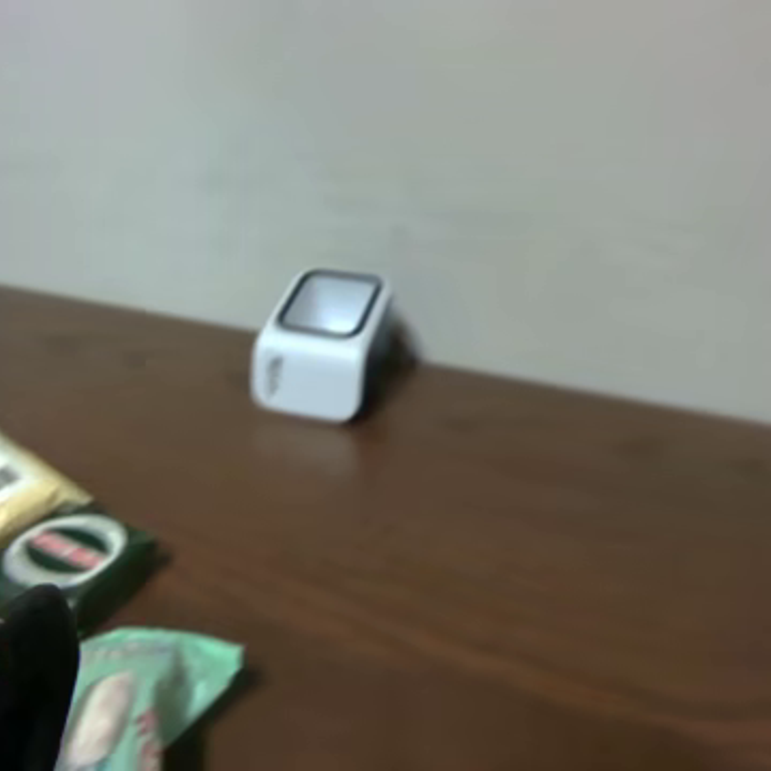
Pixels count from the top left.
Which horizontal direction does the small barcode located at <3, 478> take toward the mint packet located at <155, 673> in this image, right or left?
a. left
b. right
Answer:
b.
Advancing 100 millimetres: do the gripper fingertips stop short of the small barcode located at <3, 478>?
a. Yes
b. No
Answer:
a.
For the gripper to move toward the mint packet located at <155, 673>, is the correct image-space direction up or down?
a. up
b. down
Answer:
b.
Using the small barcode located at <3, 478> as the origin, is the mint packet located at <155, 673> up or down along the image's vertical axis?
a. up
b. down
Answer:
b.
